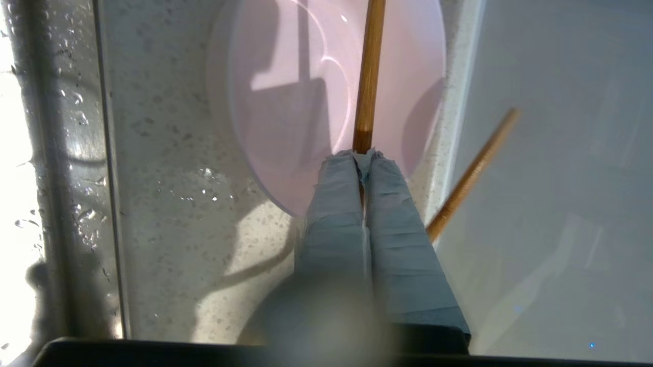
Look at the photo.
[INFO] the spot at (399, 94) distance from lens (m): 0.18
